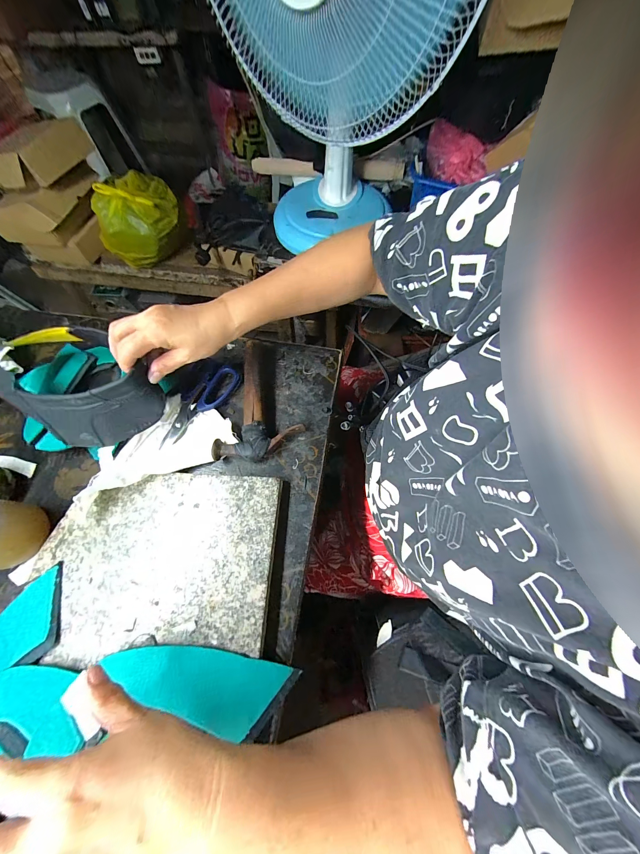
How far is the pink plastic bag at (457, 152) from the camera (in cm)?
53.5
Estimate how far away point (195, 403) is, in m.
0.391
